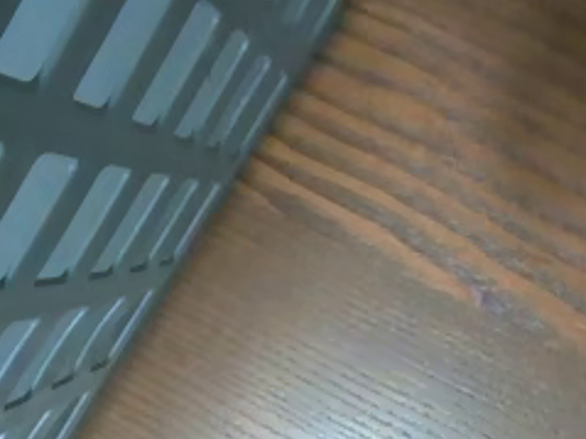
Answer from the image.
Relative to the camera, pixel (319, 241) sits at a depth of 28.4 centimetres.
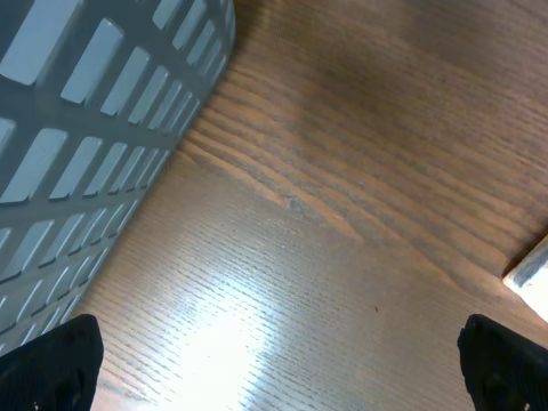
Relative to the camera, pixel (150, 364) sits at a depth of 28.8 centimetres.
